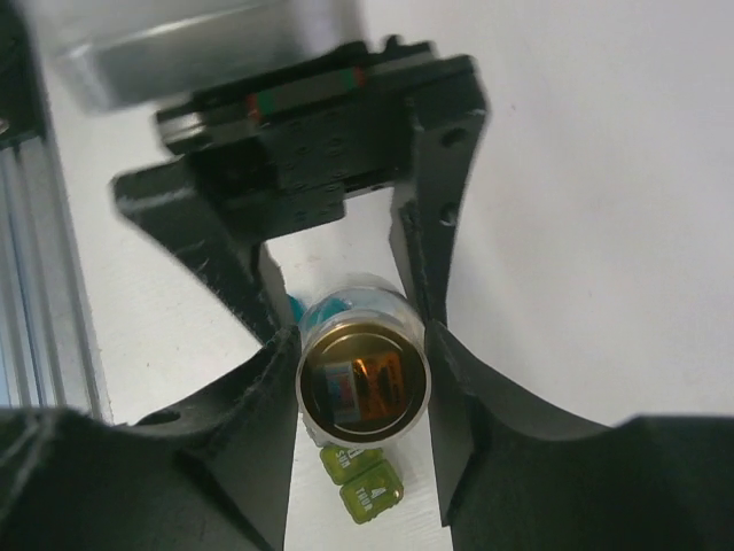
* **the spot at <243, 315> depth estimate (inches):** 6.1
* **distance between the spot at <326, 394> and the spot at <590, 147> (inches):** 13.5
* **true distance the spot at <564, 24> to the spot at <669, 163> (inches):** 6.1
* **deeper object, the spot at <326, 394> vs the spot at <590, 147>:** spot at <590, 147>
* **the spot at <16, 301>/the spot at <705, 271> farther from lens:** spot at <16, 301>
* **the spot at <669, 163> camera depth (inches):** 14.2
* **the spot at <243, 315> distance from the spot at <16, 301> (inches):** 14.6
